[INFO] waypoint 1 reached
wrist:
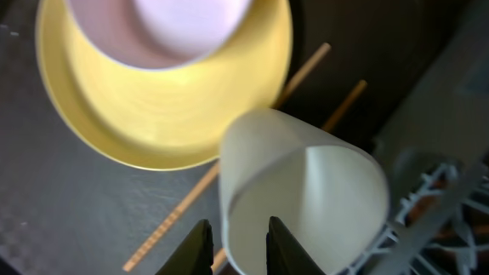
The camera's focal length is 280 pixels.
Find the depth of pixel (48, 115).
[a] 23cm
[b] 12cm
a
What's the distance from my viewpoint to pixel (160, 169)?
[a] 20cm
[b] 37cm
a
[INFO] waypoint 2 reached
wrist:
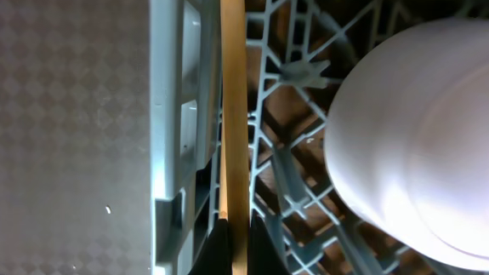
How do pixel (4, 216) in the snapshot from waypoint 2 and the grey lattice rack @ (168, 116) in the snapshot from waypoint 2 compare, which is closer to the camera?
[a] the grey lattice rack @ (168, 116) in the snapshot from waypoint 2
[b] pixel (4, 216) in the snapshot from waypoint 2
a
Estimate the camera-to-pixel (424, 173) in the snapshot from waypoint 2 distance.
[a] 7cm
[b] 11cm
b
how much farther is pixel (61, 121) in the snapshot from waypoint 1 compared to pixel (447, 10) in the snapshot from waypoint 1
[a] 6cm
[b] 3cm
b
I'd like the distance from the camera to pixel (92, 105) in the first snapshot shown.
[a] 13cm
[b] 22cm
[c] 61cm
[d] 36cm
b
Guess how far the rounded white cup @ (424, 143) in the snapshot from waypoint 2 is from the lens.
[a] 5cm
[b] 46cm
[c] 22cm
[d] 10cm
d
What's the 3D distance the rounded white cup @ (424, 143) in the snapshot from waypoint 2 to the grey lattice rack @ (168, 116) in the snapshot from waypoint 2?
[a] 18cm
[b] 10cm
b
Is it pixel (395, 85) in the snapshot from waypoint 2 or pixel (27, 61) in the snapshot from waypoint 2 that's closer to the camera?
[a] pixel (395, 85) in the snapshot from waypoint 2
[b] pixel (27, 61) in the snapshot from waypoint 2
a
